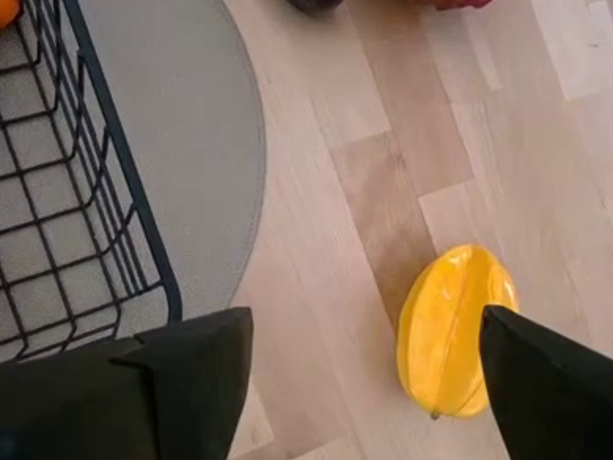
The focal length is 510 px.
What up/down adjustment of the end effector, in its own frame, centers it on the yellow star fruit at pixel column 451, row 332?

Down: 8.1 centimeters.

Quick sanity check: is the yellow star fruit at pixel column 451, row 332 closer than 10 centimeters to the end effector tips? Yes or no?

No.

